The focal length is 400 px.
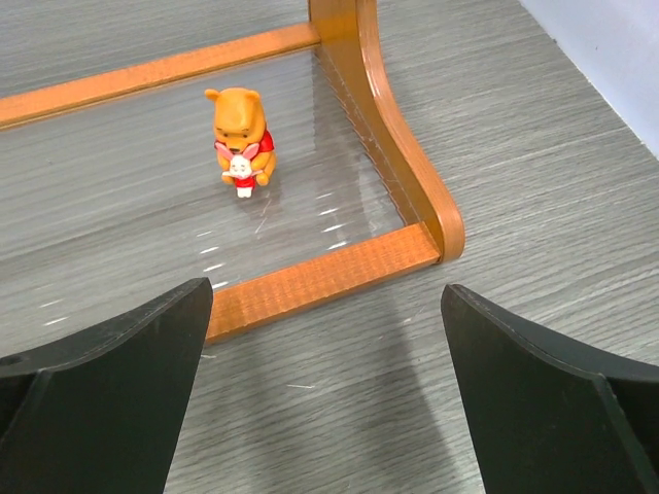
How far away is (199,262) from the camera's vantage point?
8.24 inches

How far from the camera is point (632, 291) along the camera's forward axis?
0.669ft

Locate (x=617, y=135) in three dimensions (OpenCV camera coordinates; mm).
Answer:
(183, -71, 254)

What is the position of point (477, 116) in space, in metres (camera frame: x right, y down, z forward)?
(0.096, -0.085, 0.262)

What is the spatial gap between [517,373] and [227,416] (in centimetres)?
13.4

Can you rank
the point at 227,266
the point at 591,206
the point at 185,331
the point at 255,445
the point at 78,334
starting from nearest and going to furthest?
the point at 78,334
the point at 185,331
the point at 255,445
the point at 227,266
the point at 591,206

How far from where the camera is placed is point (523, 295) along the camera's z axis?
20.4 cm

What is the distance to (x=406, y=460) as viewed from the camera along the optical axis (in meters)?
0.170

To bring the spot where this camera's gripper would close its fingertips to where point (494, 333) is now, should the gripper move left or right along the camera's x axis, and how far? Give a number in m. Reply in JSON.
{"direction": "right", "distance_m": 0.044}

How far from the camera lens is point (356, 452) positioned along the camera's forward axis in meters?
0.171

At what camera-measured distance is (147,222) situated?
0.723 ft

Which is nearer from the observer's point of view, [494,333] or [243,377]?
[494,333]

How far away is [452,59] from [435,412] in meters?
0.239

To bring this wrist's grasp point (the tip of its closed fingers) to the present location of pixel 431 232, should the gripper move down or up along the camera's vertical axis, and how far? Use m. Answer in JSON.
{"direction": "up", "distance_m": 0.025}

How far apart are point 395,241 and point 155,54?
0.220 meters

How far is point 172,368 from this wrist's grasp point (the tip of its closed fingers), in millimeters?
57

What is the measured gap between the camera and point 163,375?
0.366ft

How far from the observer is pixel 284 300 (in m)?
0.179

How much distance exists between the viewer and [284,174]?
0.769 ft

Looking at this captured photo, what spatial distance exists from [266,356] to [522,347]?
0.427 feet

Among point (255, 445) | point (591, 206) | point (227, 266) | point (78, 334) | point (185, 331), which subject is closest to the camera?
point (78, 334)

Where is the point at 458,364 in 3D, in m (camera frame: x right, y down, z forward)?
(0.042, 0.039, 0.131)

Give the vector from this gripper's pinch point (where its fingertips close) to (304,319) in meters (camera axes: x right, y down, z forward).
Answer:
(-0.010, 0.018, 0.050)

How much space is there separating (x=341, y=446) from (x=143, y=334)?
110mm

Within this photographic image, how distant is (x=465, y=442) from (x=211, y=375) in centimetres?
11.7

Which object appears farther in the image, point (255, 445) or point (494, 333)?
point (255, 445)

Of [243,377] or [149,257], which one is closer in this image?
[243,377]
